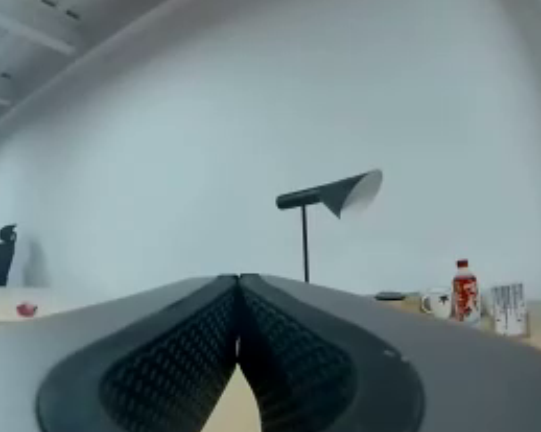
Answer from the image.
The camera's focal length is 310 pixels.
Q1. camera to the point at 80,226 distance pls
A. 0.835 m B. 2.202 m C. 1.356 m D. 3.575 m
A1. B.

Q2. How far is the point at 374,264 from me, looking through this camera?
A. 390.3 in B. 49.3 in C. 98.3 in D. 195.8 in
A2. B.

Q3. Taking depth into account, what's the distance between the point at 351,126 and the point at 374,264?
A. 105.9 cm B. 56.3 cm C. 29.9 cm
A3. B.

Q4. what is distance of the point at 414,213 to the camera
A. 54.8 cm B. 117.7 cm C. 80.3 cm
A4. B.

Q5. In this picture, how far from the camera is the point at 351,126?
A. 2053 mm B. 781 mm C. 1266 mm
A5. C.

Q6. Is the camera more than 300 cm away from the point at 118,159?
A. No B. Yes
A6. A.

